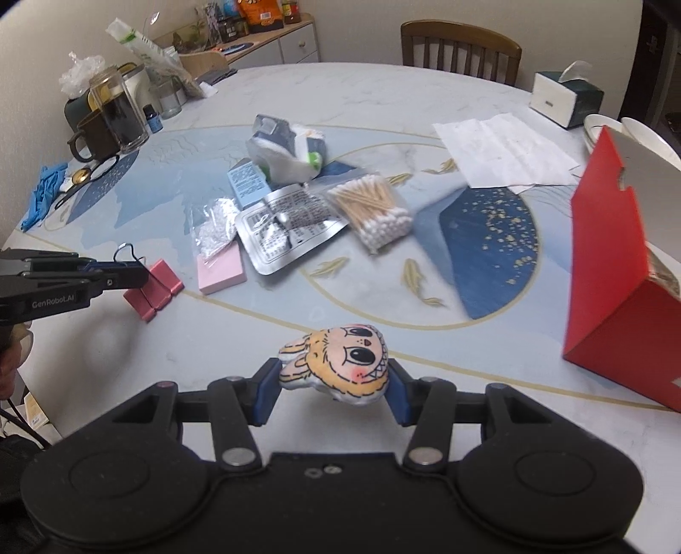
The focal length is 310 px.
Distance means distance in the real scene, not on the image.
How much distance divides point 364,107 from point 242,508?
0.499 metres

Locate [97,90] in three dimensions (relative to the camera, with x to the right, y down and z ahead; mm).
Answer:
(-417, -357, 356)

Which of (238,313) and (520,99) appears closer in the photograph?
(238,313)

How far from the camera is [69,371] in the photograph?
23.6 centimetres

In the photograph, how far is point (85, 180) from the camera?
0.456 meters

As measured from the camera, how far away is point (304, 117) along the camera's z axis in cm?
42.4

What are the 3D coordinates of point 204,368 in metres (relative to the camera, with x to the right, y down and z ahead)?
(-0.100, 0.060, 0.227)

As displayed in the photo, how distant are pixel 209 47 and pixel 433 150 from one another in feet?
3.268

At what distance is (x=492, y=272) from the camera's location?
0.244 m

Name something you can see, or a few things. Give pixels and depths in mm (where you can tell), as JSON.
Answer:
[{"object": "foil packet", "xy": [290, 230], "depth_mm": 260}, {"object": "round marble table", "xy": [383, 98], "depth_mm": 438}, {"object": "red box", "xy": [613, 273]}]

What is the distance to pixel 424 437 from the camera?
6.4 cm

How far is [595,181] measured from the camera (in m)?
0.209

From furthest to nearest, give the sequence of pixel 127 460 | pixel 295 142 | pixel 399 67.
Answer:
pixel 399 67 > pixel 295 142 > pixel 127 460

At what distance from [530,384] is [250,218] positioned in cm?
26.3

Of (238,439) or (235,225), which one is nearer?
(238,439)

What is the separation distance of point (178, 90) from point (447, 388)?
0.726 metres

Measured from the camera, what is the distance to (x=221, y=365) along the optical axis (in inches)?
8.96

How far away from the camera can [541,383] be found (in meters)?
0.188
